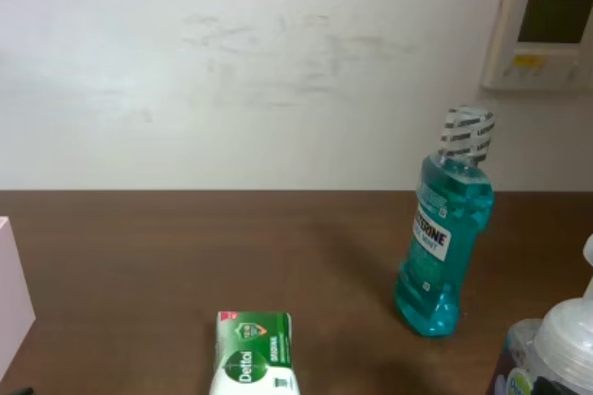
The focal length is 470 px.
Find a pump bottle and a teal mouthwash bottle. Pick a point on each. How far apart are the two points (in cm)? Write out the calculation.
Pump bottle: at (590, 349), depth: about 19.2 cm
Teal mouthwash bottle: at (455, 191), depth: about 32.8 cm
Difference across the image: about 8.0 cm
Depth difference = 32.8 - 19.2 = 13.6 cm
Distance = sqrt(difference across the image^2 + depth difference^2) = sqrt(8.0^2 + 13.6^2) = 15.8 cm
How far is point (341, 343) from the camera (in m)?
0.370
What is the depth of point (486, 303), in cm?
42.7
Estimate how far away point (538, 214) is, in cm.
60.7
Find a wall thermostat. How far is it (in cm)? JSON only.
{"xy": [557, 49], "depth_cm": 56.8}
